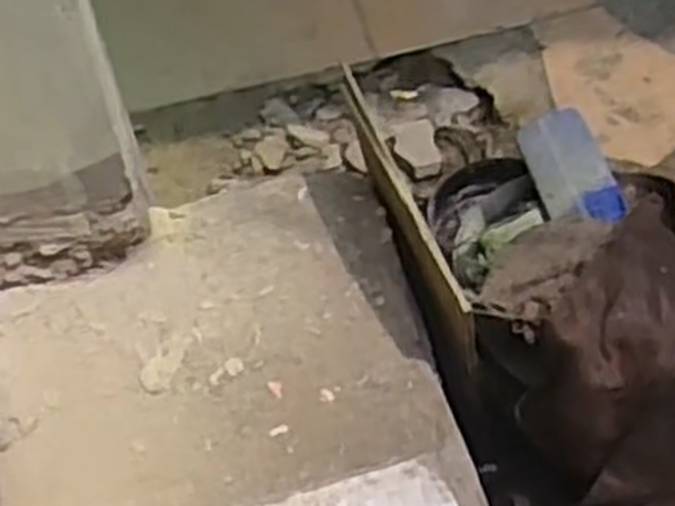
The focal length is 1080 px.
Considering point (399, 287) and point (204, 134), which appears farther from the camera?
point (204, 134)

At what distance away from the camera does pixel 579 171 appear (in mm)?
909

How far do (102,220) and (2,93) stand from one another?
0.429 ft

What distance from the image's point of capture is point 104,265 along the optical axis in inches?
34.07

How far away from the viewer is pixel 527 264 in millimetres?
786

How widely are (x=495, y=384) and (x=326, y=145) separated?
545 mm

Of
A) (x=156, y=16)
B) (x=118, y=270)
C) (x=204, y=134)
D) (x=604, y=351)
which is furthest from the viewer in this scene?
(x=156, y=16)

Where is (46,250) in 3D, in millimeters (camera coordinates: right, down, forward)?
(-216, -1, 820)

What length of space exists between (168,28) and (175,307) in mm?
821

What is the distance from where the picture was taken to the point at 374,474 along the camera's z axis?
2.456 feet

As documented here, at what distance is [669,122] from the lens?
132.6 centimetres

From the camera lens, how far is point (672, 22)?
1435mm

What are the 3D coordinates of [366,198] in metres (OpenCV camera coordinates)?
(0.024, -0.045, 0.905)

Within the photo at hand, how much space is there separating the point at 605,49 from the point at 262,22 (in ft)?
1.577

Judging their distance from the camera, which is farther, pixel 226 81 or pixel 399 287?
pixel 226 81

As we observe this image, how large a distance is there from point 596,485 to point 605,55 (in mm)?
690

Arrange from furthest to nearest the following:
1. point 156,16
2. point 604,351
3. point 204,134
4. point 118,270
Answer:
1. point 156,16
2. point 204,134
3. point 118,270
4. point 604,351

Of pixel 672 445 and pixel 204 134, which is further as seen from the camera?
pixel 204 134

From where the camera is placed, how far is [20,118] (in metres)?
0.712

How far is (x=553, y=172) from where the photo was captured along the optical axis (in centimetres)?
91.5

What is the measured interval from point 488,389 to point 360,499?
215mm

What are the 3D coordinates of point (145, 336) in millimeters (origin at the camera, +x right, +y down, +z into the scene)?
(-145, 63, 830)

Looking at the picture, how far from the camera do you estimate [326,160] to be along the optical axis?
4.442 feet
